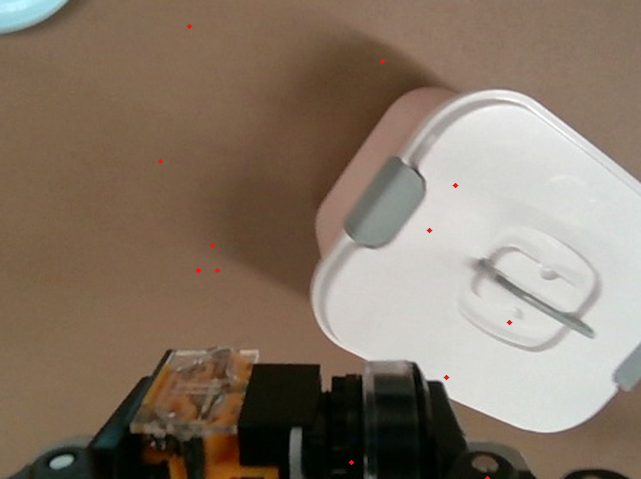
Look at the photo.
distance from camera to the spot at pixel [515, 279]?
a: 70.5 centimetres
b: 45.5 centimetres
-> b: 45.5 centimetres
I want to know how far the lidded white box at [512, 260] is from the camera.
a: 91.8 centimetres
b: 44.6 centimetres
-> b: 44.6 centimetres
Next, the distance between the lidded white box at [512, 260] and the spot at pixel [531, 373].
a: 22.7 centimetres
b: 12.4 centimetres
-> b: 12.4 centimetres
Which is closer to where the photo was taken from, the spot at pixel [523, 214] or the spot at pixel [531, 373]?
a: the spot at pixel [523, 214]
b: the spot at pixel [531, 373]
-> a: the spot at pixel [523, 214]
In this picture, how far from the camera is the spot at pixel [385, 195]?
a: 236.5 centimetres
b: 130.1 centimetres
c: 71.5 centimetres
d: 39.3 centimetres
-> d: 39.3 centimetres
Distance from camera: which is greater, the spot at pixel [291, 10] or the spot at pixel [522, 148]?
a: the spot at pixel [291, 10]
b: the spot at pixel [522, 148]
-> a: the spot at pixel [291, 10]
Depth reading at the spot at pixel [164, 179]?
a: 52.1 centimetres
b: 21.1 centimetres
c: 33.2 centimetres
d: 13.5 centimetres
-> a: 52.1 centimetres
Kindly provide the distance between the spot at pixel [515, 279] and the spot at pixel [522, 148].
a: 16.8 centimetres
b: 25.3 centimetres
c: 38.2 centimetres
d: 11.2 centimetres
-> d: 11.2 centimetres
